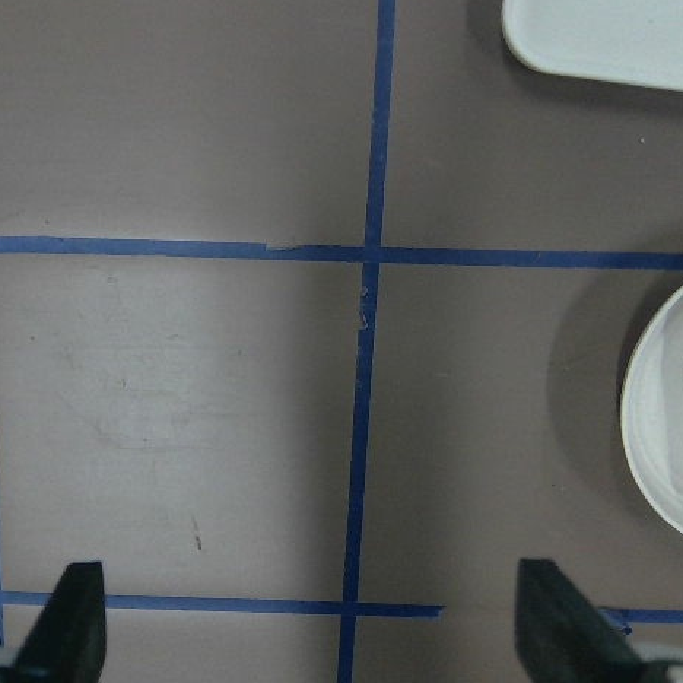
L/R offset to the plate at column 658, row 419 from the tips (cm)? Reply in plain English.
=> The side-to-side move that centers the gripper on the plate at column 658, row 419 is 24.3 cm to the right.
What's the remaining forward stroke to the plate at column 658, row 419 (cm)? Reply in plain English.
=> Ignoring sideways offset, the plate at column 658, row 419 is ahead of the fingertips along the gripper's axis by 26.8 cm.
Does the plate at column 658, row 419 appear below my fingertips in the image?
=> No.
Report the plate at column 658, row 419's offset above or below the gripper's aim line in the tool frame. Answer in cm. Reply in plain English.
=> The gripper's vertical error to the plate at column 658, row 419, expressed in its own frame, is 2.6 cm down.
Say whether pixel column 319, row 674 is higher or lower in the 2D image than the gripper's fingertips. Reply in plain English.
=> In the 2D image, pixel column 319, row 674 appears lower than the gripper's fingertips.
